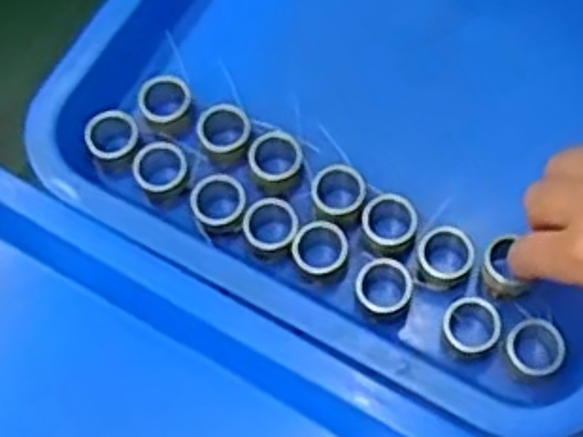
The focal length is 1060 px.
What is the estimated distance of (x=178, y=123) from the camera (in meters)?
0.52

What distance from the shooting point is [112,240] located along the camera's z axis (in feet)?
1.62

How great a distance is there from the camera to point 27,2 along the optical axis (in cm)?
58.2

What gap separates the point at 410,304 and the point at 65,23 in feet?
0.82

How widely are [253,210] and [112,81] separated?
98 mm

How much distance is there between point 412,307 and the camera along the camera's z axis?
486 mm

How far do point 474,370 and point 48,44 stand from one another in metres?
0.28

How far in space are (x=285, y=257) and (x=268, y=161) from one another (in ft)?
0.17

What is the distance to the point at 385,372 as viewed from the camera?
1.478 feet

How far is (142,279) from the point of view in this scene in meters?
0.49

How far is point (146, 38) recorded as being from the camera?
52.8cm

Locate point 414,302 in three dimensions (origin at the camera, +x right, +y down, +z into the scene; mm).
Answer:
(57, 39, 487)

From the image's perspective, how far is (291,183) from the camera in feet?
1.66

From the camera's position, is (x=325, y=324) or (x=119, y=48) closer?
(x=325, y=324)

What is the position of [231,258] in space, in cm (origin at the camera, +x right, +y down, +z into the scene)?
(-2.8, 1.9, 49.1)

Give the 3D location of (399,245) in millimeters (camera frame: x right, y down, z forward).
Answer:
(50, 13, 490)

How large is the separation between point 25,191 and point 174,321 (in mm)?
92

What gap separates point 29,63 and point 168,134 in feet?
0.33

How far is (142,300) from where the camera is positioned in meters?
0.50
